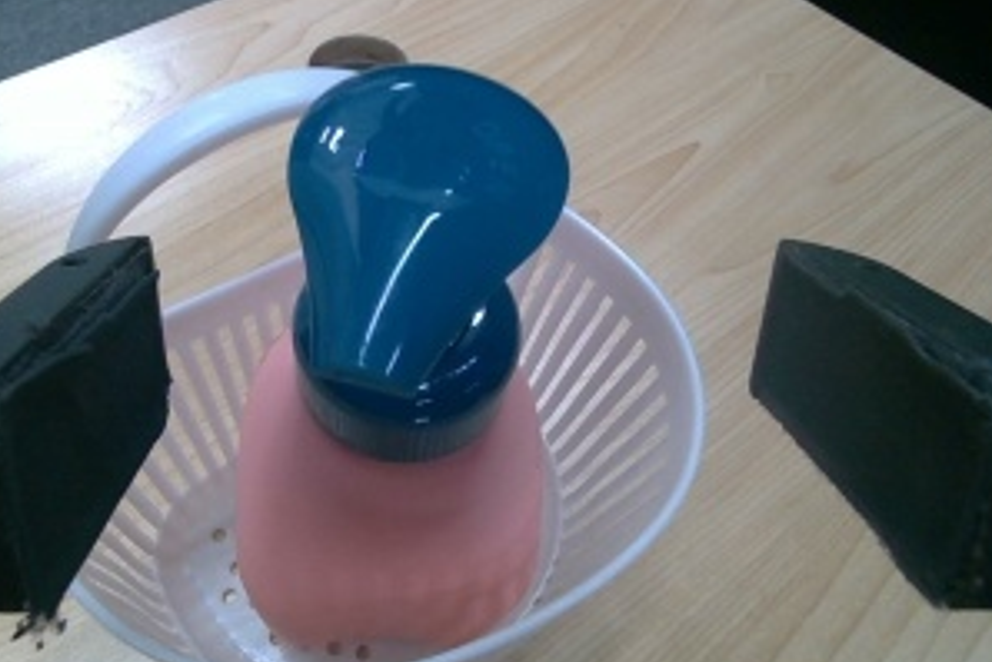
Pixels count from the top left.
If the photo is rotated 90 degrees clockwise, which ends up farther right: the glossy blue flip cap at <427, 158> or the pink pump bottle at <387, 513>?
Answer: The glossy blue flip cap
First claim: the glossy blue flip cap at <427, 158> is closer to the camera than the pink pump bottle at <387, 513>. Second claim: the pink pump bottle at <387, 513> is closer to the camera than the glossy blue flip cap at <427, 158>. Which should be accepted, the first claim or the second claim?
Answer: The first claim
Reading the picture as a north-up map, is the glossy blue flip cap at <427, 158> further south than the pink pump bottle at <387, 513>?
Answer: No
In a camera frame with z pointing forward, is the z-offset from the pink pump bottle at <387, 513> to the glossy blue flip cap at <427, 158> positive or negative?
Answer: Negative
